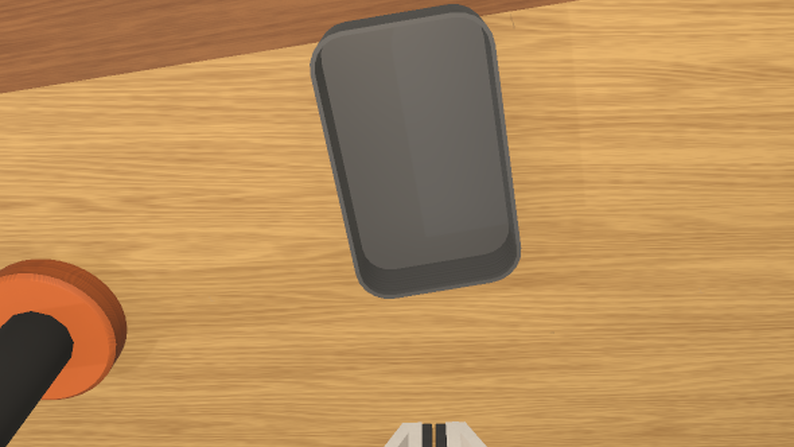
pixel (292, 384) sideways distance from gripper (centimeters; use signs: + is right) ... -8.7
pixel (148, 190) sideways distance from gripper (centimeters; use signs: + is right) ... -16.1
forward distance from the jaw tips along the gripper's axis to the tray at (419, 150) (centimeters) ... 24.4
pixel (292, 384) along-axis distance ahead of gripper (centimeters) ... 24.8
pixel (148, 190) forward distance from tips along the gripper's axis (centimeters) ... 24.4
